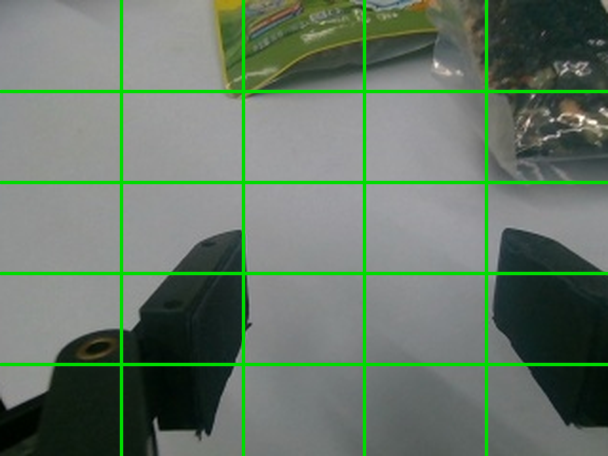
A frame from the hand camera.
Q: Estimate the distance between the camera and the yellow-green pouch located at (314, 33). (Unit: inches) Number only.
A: 8.6
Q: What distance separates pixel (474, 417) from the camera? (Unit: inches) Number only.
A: 4.5
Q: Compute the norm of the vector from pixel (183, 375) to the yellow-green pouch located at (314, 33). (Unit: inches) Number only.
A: 7.8
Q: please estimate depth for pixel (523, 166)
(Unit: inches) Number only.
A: 6.0
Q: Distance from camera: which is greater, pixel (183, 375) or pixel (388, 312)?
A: pixel (388, 312)
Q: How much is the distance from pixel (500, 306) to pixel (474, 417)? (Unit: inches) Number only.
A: 1.6
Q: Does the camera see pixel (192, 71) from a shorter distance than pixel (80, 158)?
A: No.
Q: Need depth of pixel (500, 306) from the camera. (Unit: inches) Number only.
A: 3.7
